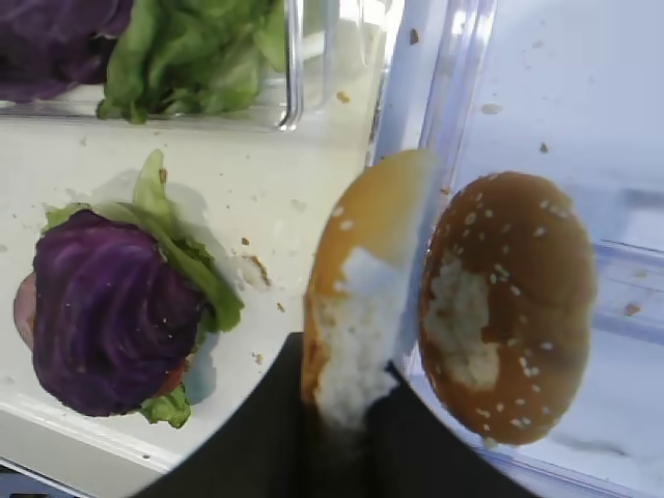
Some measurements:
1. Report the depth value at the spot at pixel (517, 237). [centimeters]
14.3 centimeters
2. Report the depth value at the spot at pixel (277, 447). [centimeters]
7.4 centimeters
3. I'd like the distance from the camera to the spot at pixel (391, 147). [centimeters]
21.7 centimeters
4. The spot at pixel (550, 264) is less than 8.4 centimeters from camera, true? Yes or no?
No
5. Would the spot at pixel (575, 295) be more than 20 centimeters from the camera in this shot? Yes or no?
No
